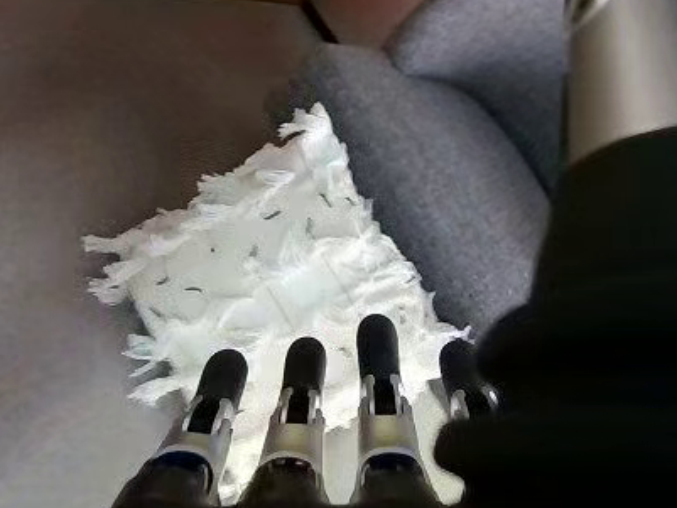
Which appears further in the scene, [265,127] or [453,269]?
[265,127]

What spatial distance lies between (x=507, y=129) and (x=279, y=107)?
1.885 feet

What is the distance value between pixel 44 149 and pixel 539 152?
933mm

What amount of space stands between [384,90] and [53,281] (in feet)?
1.74

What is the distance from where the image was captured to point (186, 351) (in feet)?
2.20

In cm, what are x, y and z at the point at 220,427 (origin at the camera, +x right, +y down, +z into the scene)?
(-2.6, 3.8, 11.7)

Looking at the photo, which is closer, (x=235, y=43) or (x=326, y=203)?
(x=326, y=203)

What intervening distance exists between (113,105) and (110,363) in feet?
1.47

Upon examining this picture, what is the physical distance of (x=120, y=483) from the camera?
25.88 inches

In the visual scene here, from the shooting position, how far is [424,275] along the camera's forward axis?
0.70 m

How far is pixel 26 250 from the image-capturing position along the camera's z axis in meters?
0.69

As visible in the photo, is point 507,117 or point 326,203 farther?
point 507,117

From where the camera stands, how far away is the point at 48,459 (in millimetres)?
617

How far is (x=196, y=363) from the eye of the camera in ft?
2.20

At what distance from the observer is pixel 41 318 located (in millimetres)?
673

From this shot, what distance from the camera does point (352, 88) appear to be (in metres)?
0.70

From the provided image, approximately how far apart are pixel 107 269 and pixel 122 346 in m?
0.11

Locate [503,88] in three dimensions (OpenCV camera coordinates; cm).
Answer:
(33.5, -33.6, 103.9)

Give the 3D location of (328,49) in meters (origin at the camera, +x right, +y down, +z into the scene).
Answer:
(-0.014, -0.285, 0.710)

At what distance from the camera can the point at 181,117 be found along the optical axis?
981 millimetres

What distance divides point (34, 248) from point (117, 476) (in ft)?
1.03
